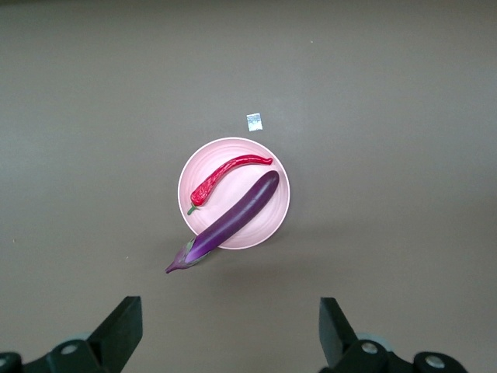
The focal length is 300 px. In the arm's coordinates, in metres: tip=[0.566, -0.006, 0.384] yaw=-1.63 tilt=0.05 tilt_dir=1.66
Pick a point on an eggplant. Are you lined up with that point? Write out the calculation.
Eggplant: at (256, 198)
Spot straight below the gripper: (254, 208)
Error right in the picture ≈ 0.003 m
Error up in the picture ≈ 0.016 m
Picture right, in the arm's axes = (cos(yaw), sin(yaw)) = (cos(-1.63), sin(-1.63)) = (-0.059, -0.998)
Picture up, in the arm's axes = (-sin(yaw), cos(yaw)) = (0.998, -0.059)
Move = error right × picture right + error up × picture up = 0.003 × (-0.059, -0.998) + 0.016 × (0.998, -0.059) = (0.016, -0.004) m
Goal = tip + move = (0.566, -0.006) + (0.016, -0.004) = (0.582, -0.010) m
Distance to move = √(0.016² + (-0.004)²) = 0.016 m
Lined up (within 0.02 m)? 0.016 < 0.02, so yes
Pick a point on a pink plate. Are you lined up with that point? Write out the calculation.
Pink plate: at (214, 153)
Spot straight below the gripper: (254, 208)
Error right in the picture ≈ -0.072 m
Error up in the picture ≈ 0.092 m
Picture right, in the arm's axes = (cos(yaw), sin(yaw)) = (cos(-1.63), sin(-1.63)) = (-0.059, -0.998)
Picture up, in the arm's axes = (-sin(yaw), cos(yaw)) = (0.998, -0.059)
Move = error right × picture right + error up × picture up = -0.072 × (-0.059, -0.998) + 0.092 × (0.998, -0.059) = (0.096, 0.066) m
Goal = tip + move = (0.566, -0.006) + (0.096, 0.066) = (0.662, 0.060) m
Distance to move = √(0.096² + 0.066²) = 0.116 m
Lined up (within 0.02 m)? 0.116 ≥ 0.02, so no
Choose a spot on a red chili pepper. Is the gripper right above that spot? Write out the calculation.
Red chili pepper: at (200, 193)
Spot straight below the gripper: (254, 208)
Error right in the picture ≈ -0.095 m
Error up in the picture ≈ 0.022 m
Picture right, in the arm's axes = (cos(yaw), sin(yaw)) = (cos(-1.63), sin(-1.63)) = (-0.059, -0.998)
Picture up, in the arm's axes = (-sin(yaw), cos(yaw)) = (0.998, -0.059)
Move = error right × picture right + error up × picture up = -0.095 × (-0.059, -0.998) + 0.022 × (0.998, -0.059) = (0.028, 0.094) m
Goal = tip + move = (0.566, -0.006) + (0.028, 0.094) = (0.594, 0.088) m
Distance to move = √(0.028² + 0.094²) = 0.098 m
Lined up (within 0.02 m)? 0.098 ≥ 0.02, so no
